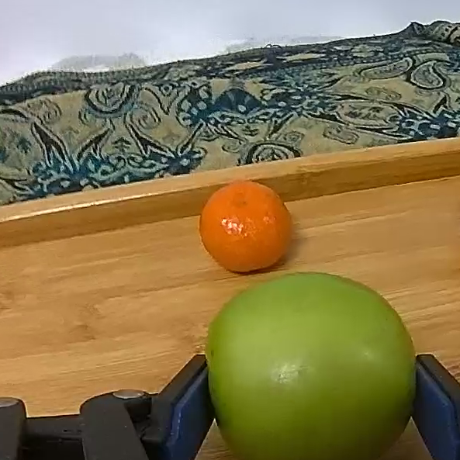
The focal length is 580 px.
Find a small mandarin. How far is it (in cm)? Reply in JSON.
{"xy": [246, 225], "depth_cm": 22.0}
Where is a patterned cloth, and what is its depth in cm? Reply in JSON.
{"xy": [319, 95], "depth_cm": 39.0}
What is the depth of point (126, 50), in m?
0.531
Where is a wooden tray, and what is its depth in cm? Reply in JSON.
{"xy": [25, 296], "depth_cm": 22.3}
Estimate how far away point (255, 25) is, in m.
0.550
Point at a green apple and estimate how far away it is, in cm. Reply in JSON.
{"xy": [311, 374], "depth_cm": 12.4}
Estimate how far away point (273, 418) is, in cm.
12.3
